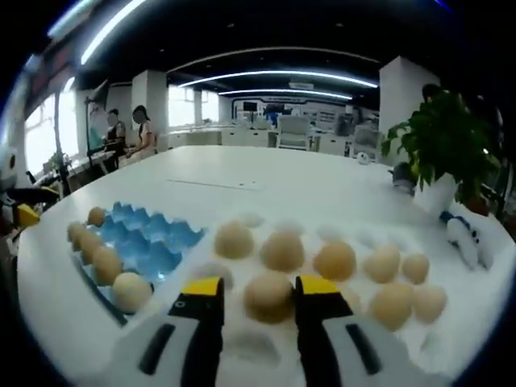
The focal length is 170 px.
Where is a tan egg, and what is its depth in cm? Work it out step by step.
Pixel: (234, 237)
Endpoints: (215, 239), (252, 239)
Size in pixels = 252 - 215 = 37 px
Real size: about 3.8 cm
Distance from the camera = focal length * real size / size in pixels = 170 * 3.8 / 37 = 17.5 cm
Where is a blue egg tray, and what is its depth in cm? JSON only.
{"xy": [151, 245], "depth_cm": 16.6}
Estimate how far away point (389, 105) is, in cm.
208.8
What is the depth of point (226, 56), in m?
2.965
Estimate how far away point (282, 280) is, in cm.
10.7
